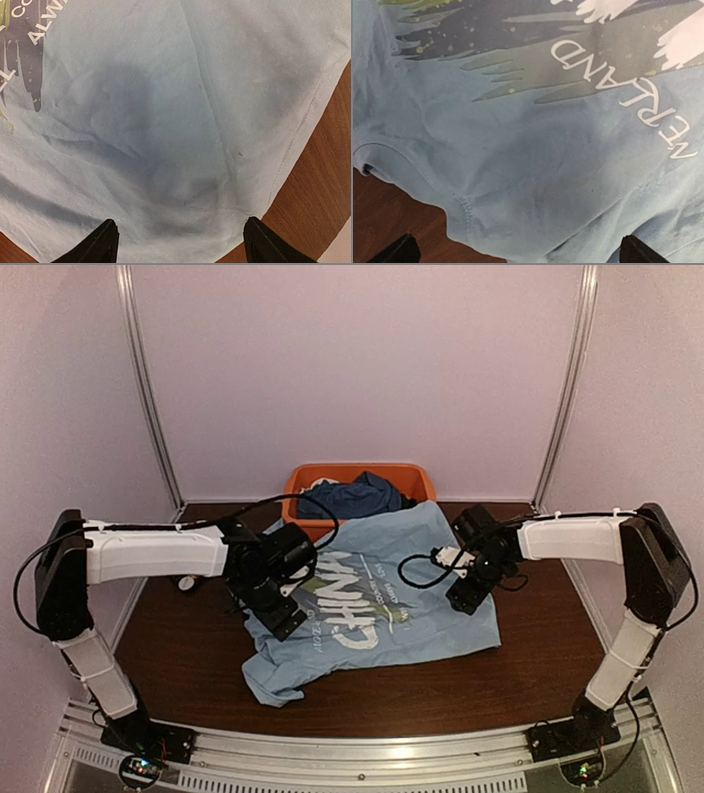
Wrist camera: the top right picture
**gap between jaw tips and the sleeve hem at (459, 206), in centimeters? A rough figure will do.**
6

